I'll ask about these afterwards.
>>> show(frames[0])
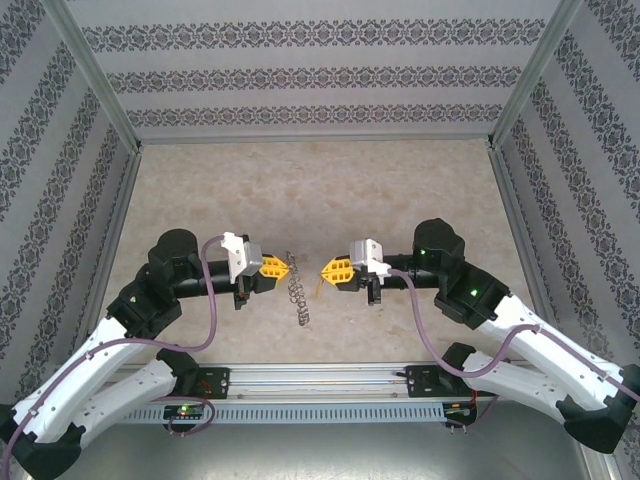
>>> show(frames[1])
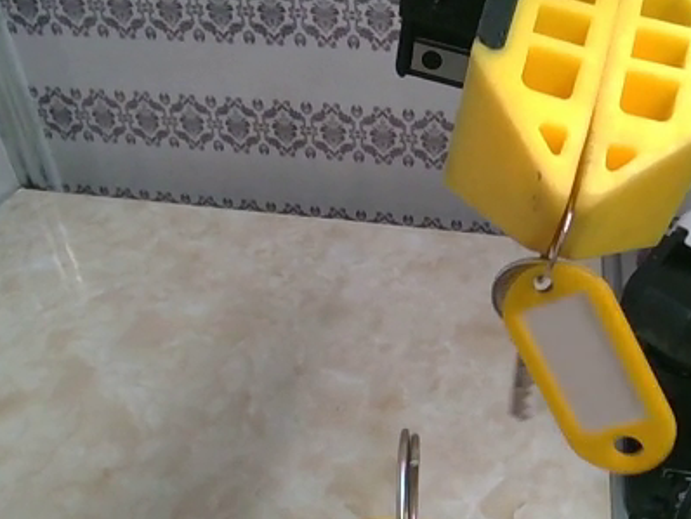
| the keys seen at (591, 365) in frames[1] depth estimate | 0.131 m |
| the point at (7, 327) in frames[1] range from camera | 0.656 m |
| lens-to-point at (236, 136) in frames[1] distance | 0.849 m |
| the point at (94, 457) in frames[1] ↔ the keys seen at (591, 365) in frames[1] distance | 0.468 m |
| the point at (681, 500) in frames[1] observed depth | 0.424 m |
